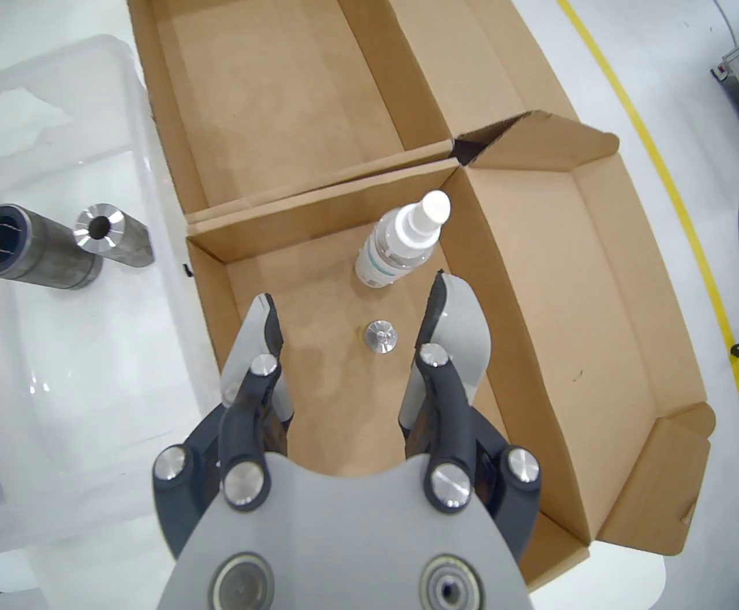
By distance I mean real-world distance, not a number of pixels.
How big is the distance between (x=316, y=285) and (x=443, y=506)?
217 millimetres

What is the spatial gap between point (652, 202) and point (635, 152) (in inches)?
9.69

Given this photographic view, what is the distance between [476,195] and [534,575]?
0.296 meters

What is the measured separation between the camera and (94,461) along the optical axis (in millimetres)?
217

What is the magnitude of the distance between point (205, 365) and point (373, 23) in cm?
33.8

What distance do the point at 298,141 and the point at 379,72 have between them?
112mm

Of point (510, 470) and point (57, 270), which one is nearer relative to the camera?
point (510, 470)

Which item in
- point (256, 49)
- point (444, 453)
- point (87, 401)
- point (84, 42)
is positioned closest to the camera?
point (444, 453)

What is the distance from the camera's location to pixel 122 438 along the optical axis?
0.732ft

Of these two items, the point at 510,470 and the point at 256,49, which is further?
the point at 256,49

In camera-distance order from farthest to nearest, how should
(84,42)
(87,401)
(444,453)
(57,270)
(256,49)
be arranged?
(256,49), (87,401), (57,270), (84,42), (444,453)

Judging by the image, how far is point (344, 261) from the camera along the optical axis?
0.262m

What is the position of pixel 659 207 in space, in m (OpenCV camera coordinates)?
(1.349, -0.387, 1.134)

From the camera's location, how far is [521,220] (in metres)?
0.233

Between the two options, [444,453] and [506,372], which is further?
[506,372]

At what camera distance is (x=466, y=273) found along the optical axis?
25.3 centimetres

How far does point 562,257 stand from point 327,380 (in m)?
0.250

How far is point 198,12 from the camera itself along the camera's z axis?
0.276 meters

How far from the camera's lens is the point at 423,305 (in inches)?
10.47

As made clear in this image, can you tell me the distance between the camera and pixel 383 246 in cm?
17.0

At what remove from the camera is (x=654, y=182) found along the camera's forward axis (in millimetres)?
1150

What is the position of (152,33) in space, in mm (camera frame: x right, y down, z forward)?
(-207, -256, 247)

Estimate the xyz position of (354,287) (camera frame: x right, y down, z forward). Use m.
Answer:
(-0.007, -0.005, 0.260)
